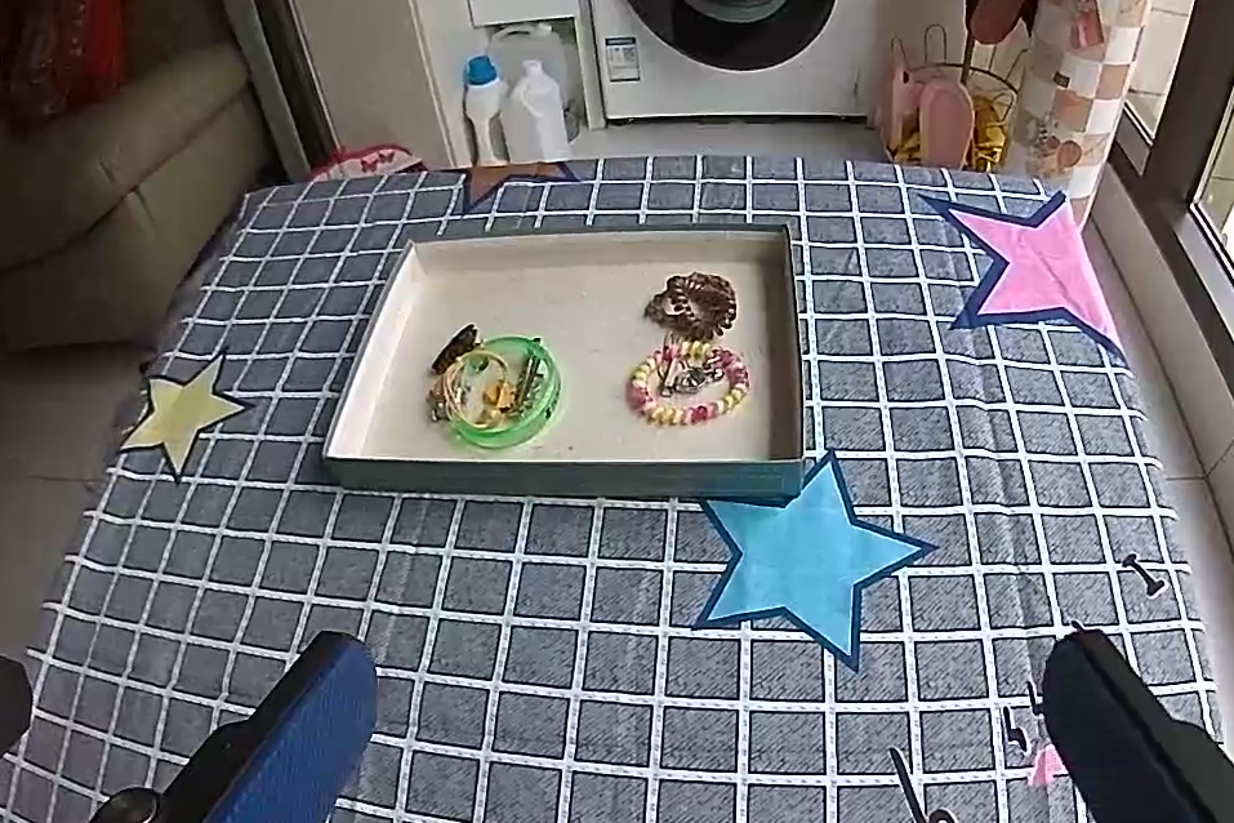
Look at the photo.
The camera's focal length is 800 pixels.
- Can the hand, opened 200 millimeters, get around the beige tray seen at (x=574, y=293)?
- nope
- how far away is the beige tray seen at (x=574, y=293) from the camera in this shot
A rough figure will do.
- The camera is 57 centimeters from the beige tray seen at (x=574, y=293).
